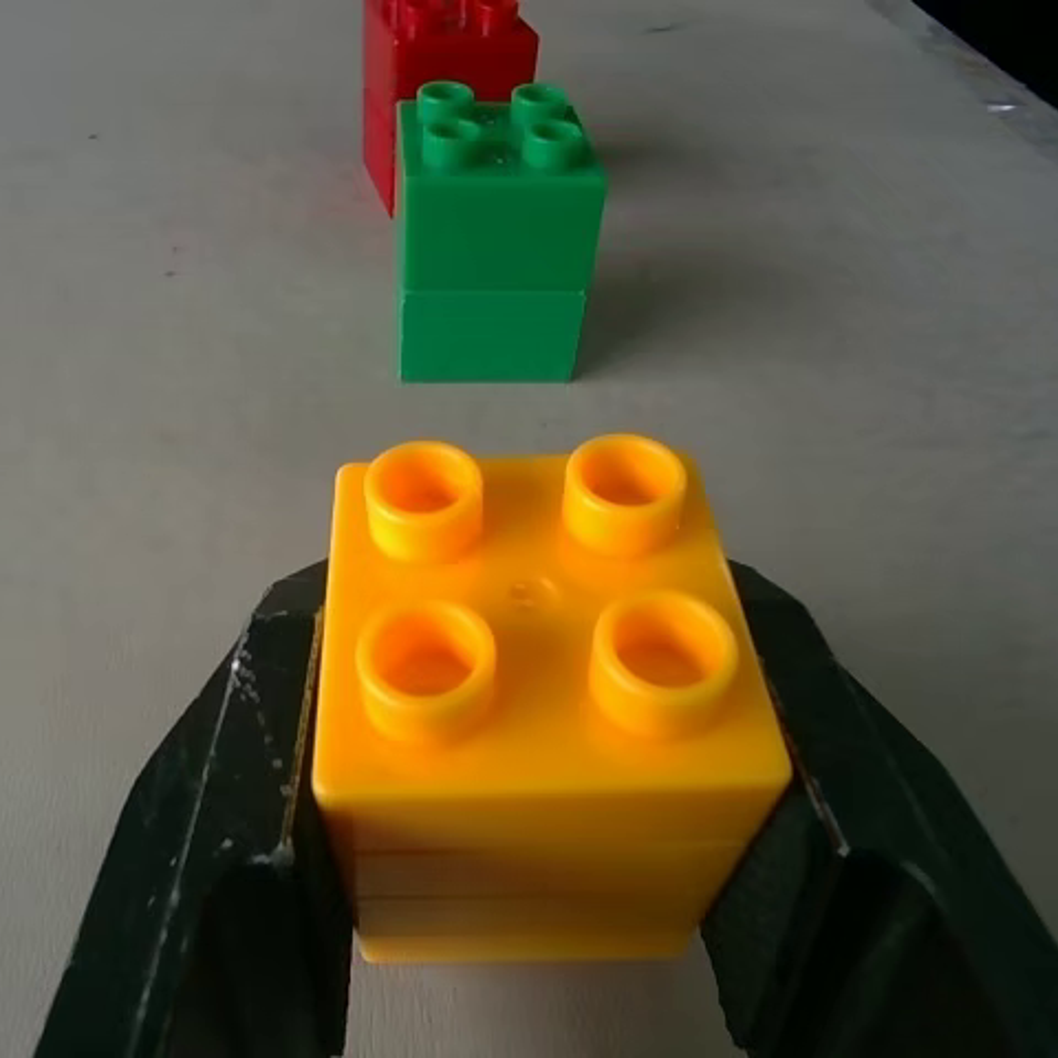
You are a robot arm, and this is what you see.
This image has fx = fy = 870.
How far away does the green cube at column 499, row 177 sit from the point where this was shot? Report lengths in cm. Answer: Roughly 13.3 centimetres from the viewpoint.
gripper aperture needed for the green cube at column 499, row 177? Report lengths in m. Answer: I'd estimate 0.032 metres.
